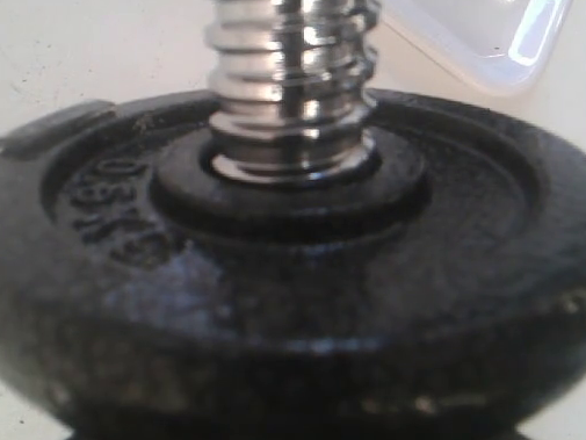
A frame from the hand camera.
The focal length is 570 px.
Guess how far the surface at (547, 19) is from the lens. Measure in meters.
0.261 m
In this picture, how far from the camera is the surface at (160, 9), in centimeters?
19.8 cm
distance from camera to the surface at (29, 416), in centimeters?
17.7 cm
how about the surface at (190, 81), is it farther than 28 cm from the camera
No
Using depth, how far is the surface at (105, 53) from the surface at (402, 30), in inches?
4.6 in
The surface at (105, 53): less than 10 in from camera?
Yes
